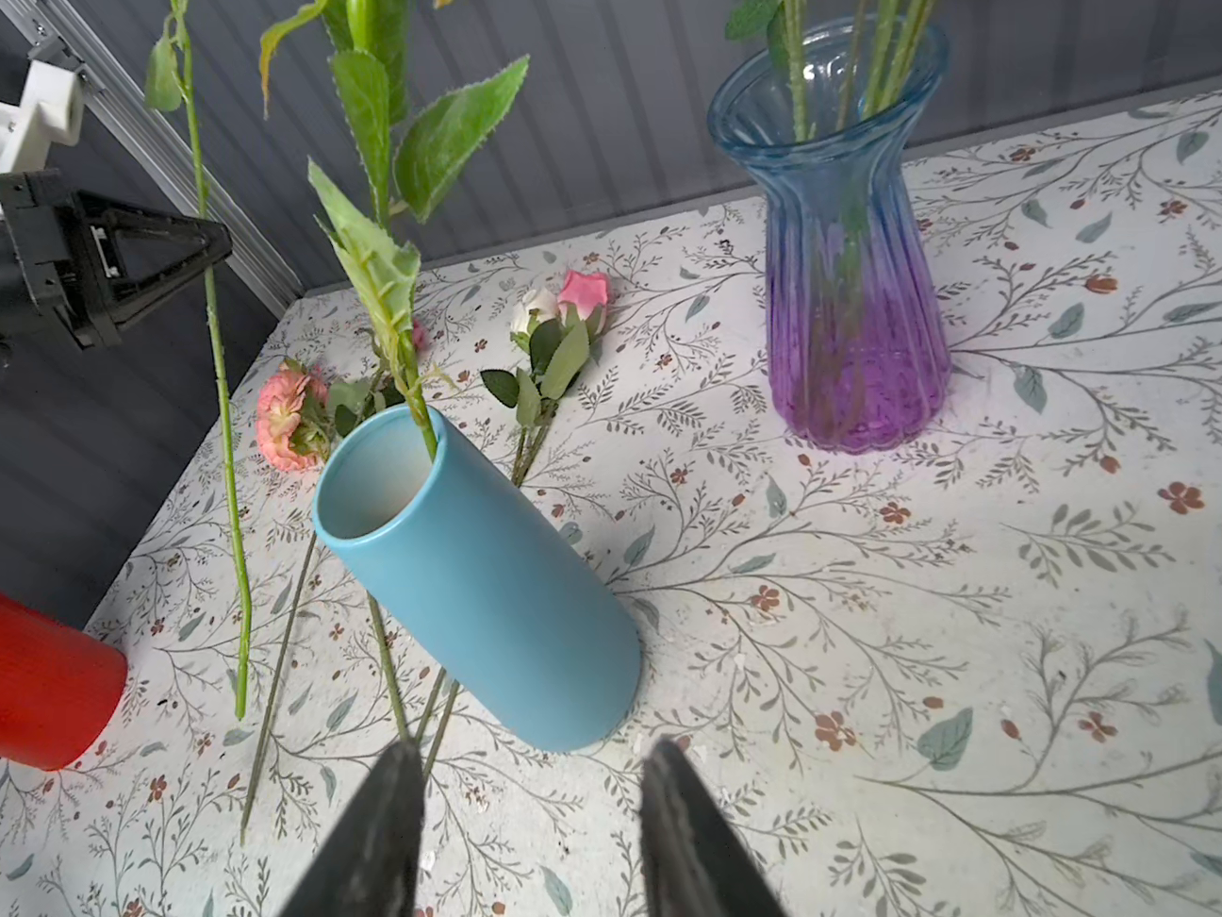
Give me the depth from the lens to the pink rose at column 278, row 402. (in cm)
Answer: 66.6 cm
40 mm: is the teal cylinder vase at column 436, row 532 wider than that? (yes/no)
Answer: Yes
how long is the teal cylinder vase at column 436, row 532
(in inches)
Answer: 8.5 in
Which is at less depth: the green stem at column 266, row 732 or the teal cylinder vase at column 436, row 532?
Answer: The teal cylinder vase
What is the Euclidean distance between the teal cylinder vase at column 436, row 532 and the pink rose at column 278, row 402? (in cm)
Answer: 47.2 cm
